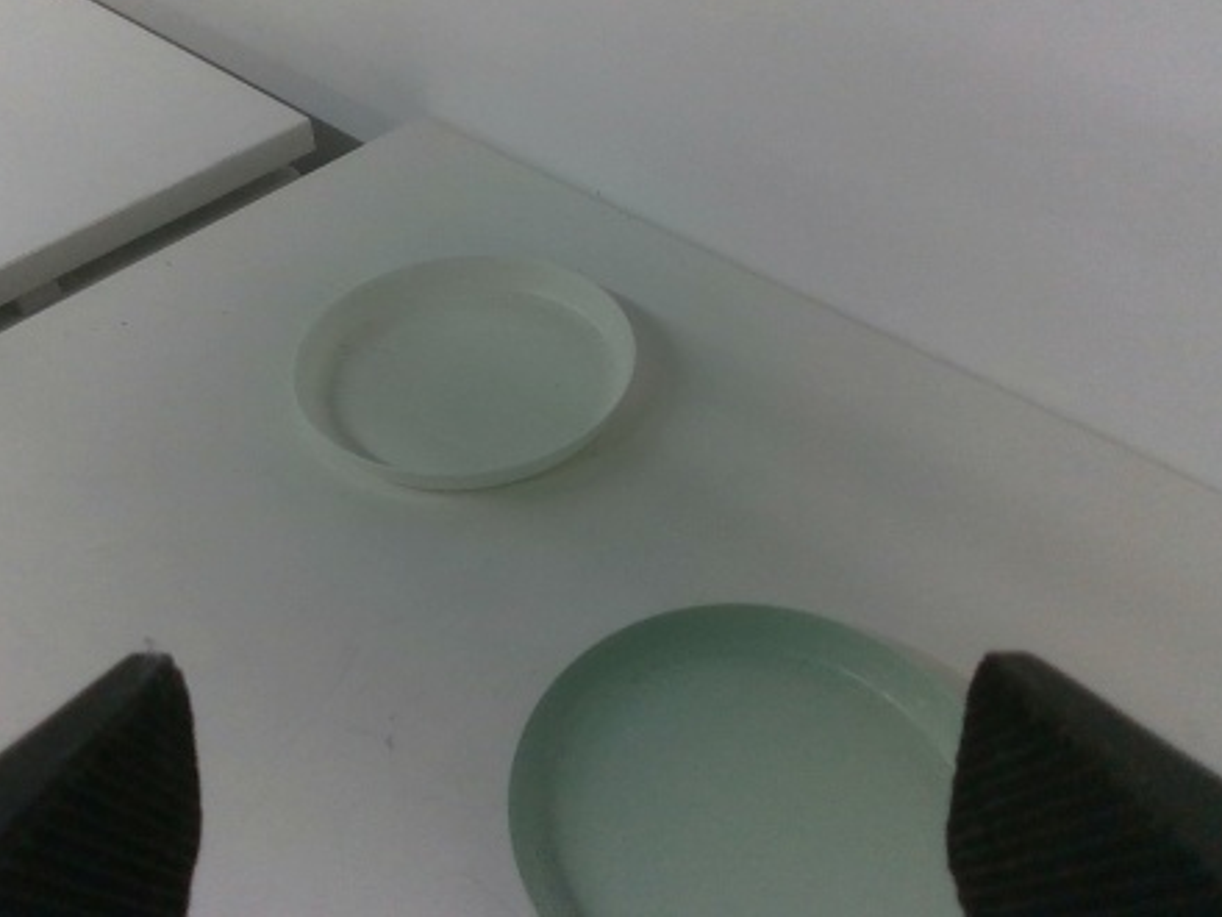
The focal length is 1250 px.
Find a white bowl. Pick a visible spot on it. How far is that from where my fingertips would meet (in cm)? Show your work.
Where the fingertips would meet: pixel (570, 762), depth ≈ 11.9 cm
White bowl: pixel (465, 370), depth ≈ 68.7 cm
Ahead = object depth - fingertip depth = 68.7 - 11.9 = 56.8 cm
Right of the fingertips ≈ -2.2 cm
Down from the fingertips ≈ -6.1 cm
Total distance = √(ahead² + right² + down²) = √(56.8² + (-2.2)² + (-6.1)²) = 57.2 cm
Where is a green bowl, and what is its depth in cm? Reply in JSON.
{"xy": [762, 751], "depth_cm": 50.4}
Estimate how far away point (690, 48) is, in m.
0.691
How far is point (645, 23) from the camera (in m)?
0.706
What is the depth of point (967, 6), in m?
0.562
